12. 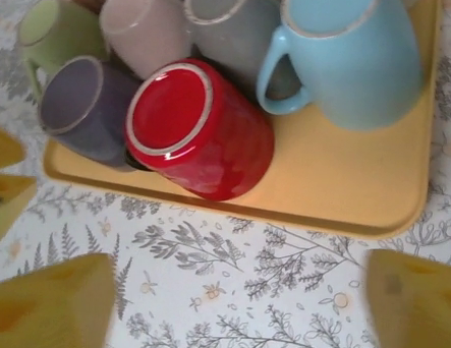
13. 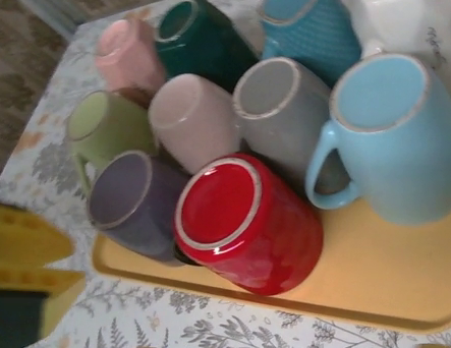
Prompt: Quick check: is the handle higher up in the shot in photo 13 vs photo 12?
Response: no

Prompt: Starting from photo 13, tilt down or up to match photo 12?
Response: down

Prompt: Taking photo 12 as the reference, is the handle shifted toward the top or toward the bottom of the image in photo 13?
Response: toward the bottom

